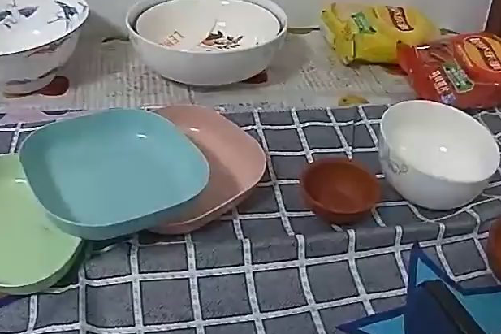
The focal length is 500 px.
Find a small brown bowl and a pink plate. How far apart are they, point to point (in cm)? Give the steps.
Small brown bowl: pixel (339, 191), depth ≈ 44.4 cm
Pink plate: pixel (231, 150), depth ≈ 47.6 cm
Offset in the image plane ≈ 10.4 cm
Depth offset = 47.6 − 44.4 = 3.2 cm
Total distance = √(offset in the image plane² + depth offset²) = √(10.4² + 3.2²) = 10.9 cm
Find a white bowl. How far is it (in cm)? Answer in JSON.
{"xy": [438, 153], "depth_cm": 46.4}
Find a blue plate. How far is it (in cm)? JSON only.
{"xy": [114, 172], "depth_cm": 42.5}
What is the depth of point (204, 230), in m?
0.416
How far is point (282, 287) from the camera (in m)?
0.369
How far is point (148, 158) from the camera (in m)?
0.437
